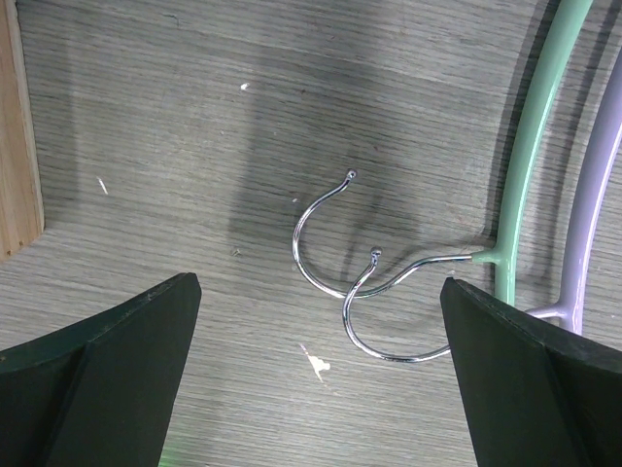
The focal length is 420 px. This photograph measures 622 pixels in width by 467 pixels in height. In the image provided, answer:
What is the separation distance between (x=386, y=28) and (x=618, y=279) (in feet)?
0.463

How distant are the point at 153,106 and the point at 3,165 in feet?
0.176

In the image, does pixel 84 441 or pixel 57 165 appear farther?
pixel 57 165

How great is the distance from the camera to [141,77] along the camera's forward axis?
149 mm

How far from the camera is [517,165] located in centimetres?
15.0

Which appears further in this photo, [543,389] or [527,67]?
[527,67]

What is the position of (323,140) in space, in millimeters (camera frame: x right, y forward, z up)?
(5, 155, 34)

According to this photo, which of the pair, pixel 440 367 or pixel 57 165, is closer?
pixel 57 165

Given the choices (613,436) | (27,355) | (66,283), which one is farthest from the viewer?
(66,283)

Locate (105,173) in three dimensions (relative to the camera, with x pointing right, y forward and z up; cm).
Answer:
(-8.0, 16.5, 2.3)

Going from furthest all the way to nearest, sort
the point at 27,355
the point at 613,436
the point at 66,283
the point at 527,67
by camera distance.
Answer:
the point at 66,283
the point at 527,67
the point at 27,355
the point at 613,436

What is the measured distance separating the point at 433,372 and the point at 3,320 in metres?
0.203

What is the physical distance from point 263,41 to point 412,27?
50 millimetres

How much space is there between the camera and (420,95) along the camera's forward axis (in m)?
0.147

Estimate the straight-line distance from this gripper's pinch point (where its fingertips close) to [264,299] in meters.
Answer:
0.044

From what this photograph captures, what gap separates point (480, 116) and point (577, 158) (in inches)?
1.61

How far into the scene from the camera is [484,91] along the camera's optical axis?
0.145 metres

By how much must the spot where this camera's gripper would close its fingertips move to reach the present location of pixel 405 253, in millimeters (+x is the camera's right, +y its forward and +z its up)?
(37, 23, 11)

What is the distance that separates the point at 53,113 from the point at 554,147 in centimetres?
18.4

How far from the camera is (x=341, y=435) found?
21.9 centimetres

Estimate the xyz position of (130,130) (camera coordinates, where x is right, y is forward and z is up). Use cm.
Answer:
(-6.7, 15.7, 3.8)

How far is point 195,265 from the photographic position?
18.0cm

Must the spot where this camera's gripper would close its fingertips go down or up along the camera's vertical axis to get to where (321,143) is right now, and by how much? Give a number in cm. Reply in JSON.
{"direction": "up", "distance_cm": 5.2}

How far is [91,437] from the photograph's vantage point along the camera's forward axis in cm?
8.5

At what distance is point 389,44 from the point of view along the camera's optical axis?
0.140 metres

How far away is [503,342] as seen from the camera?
95 mm

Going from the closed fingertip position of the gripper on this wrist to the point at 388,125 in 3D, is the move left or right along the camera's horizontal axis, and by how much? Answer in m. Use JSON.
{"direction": "right", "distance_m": 0.026}
